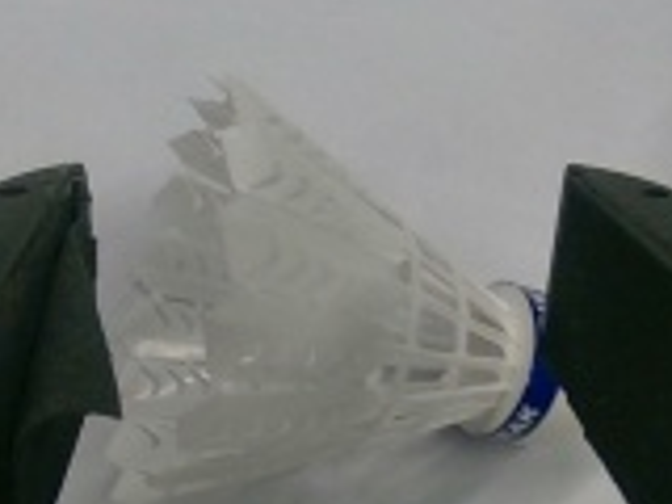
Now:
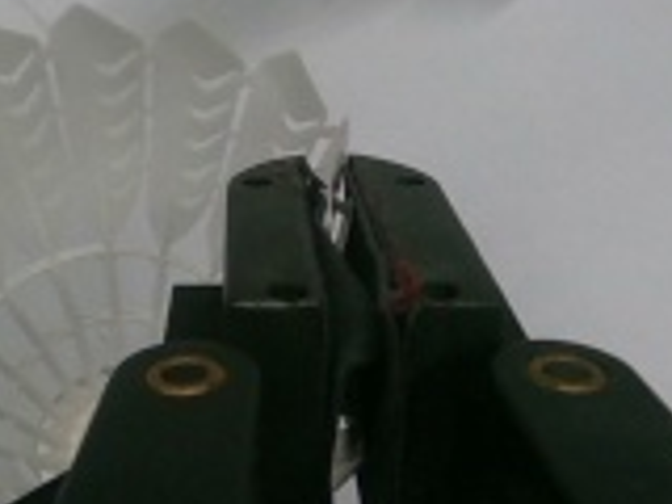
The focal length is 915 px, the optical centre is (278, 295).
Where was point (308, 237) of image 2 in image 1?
on the gripper
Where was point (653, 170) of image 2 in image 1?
out of view
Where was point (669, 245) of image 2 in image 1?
out of view
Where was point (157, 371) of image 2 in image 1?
on the gripper
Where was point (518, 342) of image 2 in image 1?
on the gripper
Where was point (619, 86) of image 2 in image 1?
out of view
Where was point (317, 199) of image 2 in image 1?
on the gripper
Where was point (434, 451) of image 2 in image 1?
on the gripper
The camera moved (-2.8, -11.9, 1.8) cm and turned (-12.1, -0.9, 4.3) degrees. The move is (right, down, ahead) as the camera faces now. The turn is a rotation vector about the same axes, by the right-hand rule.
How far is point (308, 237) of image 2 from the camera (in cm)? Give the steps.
Match in image 1: it moves with the camera, so can't triangulate
Depth ≈ 9.9 cm
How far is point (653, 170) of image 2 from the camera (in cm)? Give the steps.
Match in image 1: out of view, so can't triangulate
Depth ≈ 17.5 cm
